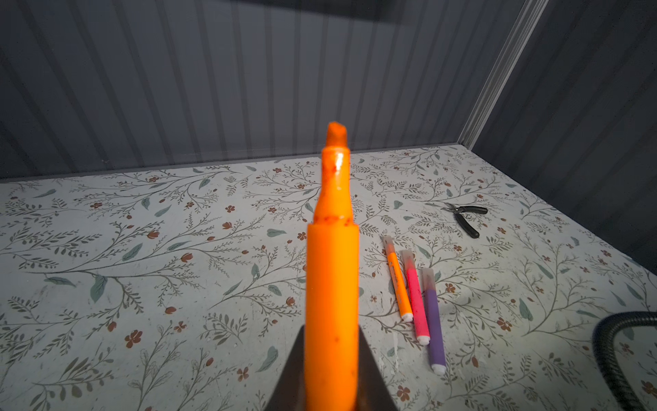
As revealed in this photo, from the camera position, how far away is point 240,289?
0.310m

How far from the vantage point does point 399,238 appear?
414 mm

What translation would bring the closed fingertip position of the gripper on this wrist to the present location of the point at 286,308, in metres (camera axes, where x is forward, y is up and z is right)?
(0.205, -0.074, -0.054)

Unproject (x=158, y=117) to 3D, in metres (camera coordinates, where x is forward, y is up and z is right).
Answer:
(0.463, 0.165, -0.342)

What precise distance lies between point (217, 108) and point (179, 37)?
0.121 m

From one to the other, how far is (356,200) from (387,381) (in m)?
0.294

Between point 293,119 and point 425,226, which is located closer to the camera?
point 425,226

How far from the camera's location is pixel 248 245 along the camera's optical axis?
1.197 feet

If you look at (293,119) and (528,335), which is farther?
(293,119)

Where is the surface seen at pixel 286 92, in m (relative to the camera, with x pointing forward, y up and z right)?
(0.519, 0.236, -0.095)

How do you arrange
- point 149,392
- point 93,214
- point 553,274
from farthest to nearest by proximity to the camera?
point 553,274 → point 93,214 → point 149,392

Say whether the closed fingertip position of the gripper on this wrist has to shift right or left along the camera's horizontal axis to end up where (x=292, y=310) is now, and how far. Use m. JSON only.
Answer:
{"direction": "left", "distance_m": 0.047}

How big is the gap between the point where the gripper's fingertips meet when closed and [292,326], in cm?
21.4

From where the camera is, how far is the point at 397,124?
2.208 feet

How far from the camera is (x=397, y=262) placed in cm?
35.6

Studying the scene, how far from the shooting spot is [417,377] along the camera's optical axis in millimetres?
259

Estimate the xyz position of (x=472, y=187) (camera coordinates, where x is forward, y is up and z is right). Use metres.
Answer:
(0.566, 0.041, 0.353)

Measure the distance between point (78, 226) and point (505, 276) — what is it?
67.7cm

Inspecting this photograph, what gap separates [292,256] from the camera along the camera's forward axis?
359 millimetres

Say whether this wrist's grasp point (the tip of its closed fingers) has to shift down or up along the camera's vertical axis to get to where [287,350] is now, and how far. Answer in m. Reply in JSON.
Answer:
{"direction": "down", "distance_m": 0.104}

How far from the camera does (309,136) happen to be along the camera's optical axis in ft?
1.972

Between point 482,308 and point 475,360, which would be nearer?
point 475,360

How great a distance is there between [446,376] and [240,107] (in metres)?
0.558

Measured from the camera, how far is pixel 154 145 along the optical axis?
489 millimetres

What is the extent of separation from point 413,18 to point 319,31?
0.222m

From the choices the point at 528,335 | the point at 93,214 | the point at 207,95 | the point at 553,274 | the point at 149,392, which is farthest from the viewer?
the point at 207,95

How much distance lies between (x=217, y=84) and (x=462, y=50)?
2.000ft
